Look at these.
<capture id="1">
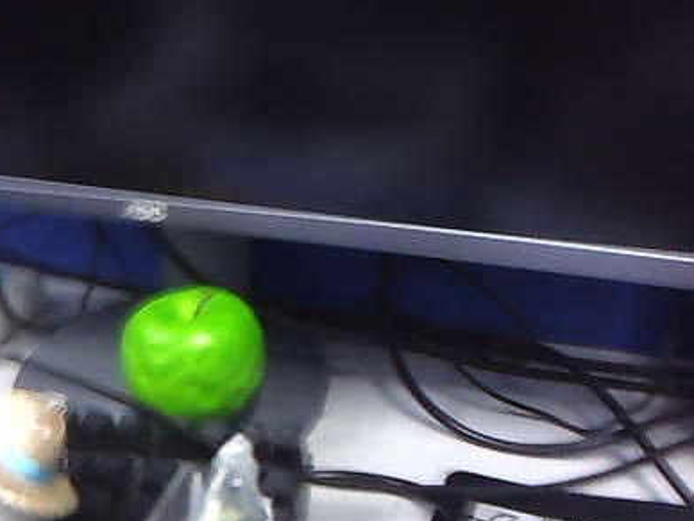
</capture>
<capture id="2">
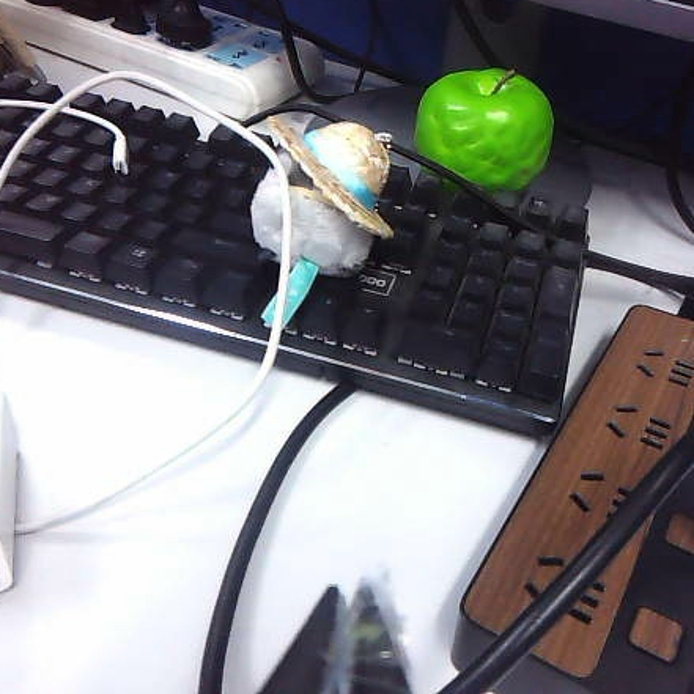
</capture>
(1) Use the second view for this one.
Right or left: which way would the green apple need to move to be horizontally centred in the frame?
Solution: Left
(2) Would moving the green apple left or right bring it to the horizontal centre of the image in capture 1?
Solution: Right
